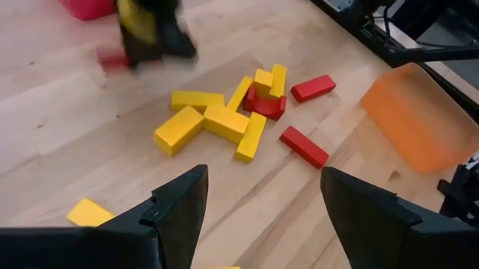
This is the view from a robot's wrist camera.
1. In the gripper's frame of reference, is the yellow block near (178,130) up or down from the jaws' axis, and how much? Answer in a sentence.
Go 4.1 centimeters down.
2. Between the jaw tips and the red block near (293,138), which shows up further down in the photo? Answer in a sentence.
In the photo, the jaw tips appear further down.
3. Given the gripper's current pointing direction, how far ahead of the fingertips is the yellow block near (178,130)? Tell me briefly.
Looks like 19.2 centimeters.
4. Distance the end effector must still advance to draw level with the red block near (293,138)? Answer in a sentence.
I'd say 24.3 centimeters.
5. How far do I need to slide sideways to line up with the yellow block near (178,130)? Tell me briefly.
Roughly 9.0 centimeters to the left.
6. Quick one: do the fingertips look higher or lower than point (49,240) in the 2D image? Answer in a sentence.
In the 2D image, the fingertips appear higher than point (49,240).
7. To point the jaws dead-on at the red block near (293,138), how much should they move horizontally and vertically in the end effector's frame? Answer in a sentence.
It's 6.7 centimeters to the right and 7.1 centimeters down in the gripper's frame.
